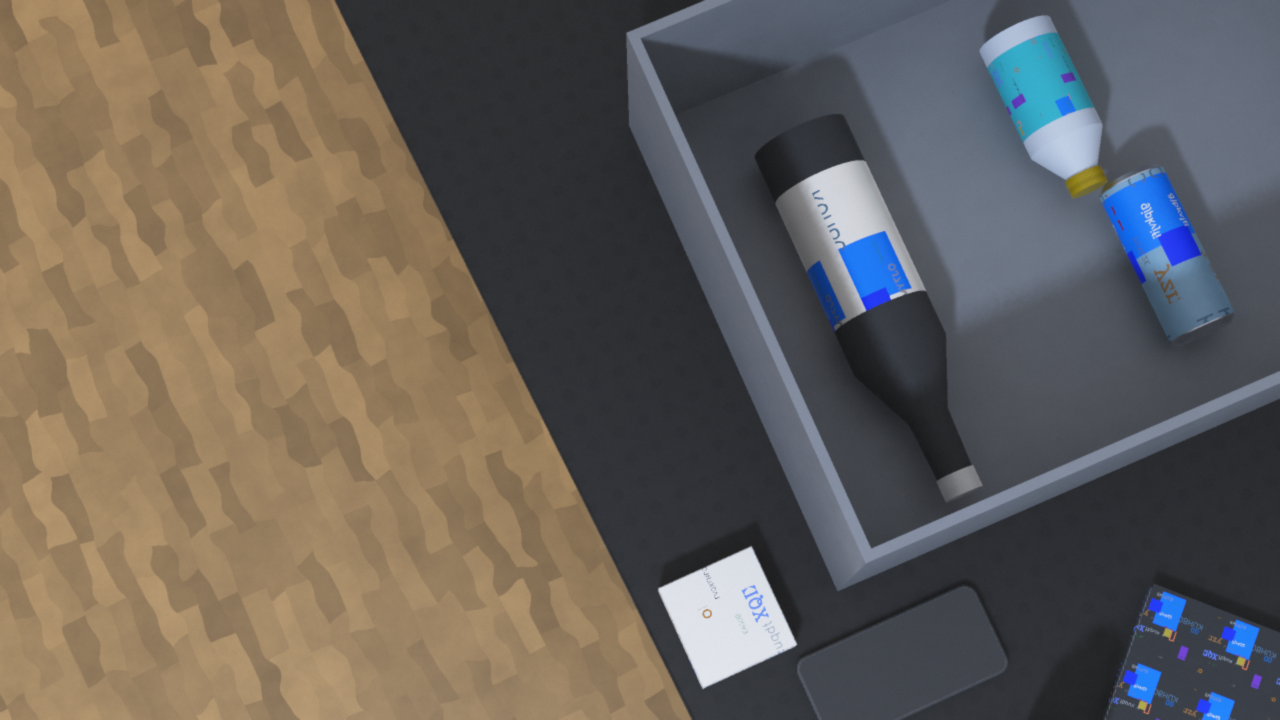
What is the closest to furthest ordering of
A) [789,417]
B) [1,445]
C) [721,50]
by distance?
[789,417], [721,50], [1,445]

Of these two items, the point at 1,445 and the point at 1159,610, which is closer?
the point at 1159,610

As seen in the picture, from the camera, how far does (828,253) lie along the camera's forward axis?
1.639 meters

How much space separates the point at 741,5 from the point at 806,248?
0.680ft

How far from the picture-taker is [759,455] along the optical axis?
1683 mm

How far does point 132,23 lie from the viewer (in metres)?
2.500

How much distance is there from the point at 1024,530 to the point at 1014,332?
0.154 metres

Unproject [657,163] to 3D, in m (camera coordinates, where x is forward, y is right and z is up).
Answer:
(1.654, 0.013, 0.148)

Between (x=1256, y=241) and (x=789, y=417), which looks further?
(x=1256, y=241)

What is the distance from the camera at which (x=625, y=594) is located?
7.793 ft

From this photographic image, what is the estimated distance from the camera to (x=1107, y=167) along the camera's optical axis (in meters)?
1.722

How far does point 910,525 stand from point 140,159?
45.82 inches

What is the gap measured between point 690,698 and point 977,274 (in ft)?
1.299

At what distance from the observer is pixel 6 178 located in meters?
2.466

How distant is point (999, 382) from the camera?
169.0 centimetres

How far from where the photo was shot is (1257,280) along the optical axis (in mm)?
1704

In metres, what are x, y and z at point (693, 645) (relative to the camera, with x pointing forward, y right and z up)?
(1.626, 0.040, -0.212)
